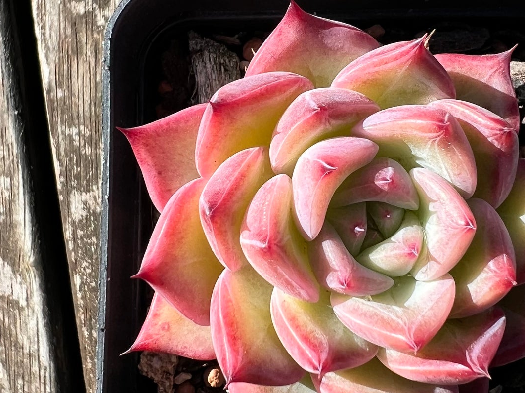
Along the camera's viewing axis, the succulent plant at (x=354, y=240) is 14.1 centimeters out.
